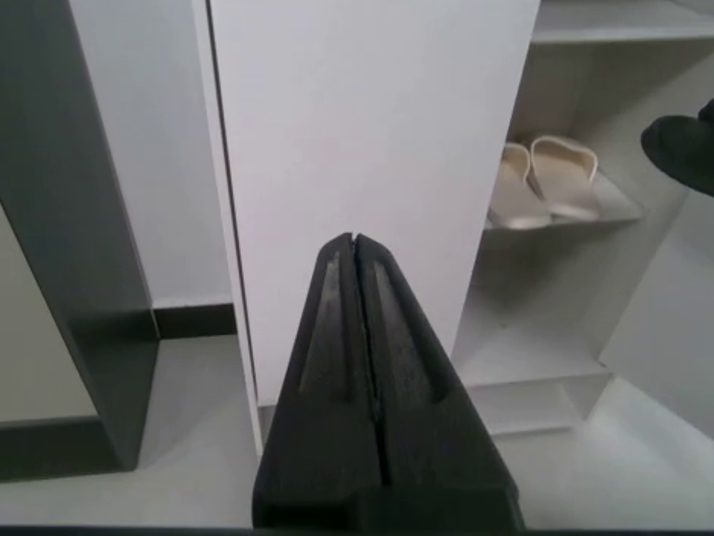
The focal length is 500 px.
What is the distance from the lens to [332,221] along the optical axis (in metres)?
0.410

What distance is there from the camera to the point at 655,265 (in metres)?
0.517

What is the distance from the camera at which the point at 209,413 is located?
65.9 cm

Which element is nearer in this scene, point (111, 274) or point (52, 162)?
point (52, 162)

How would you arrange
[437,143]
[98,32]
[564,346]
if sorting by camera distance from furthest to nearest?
[564,346] > [98,32] > [437,143]

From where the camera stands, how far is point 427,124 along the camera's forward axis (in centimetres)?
37.2

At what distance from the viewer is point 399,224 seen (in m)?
0.423

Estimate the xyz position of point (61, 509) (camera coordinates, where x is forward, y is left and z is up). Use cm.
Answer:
(54.8, 34.7, -28.4)

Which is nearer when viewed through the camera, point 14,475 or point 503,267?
point 14,475

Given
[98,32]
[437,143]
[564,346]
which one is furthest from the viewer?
[564,346]

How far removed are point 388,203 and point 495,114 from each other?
10.2 centimetres

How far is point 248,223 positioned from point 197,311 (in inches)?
15.30

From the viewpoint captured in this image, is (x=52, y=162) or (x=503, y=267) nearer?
(x=52, y=162)

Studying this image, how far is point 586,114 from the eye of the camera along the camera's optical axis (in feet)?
2.003

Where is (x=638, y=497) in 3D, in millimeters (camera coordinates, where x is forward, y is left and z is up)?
(626, -340, -279)

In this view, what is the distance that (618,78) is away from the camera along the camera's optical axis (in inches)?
21.92

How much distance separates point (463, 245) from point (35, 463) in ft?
1.815

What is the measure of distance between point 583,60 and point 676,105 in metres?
0.145

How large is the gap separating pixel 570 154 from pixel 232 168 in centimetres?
39.0

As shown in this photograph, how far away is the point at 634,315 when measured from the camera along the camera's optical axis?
0.552m

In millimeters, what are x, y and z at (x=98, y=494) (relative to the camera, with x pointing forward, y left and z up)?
(566, 312, -272)

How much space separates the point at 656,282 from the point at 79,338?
0.571 m

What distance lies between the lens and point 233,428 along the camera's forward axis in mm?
644
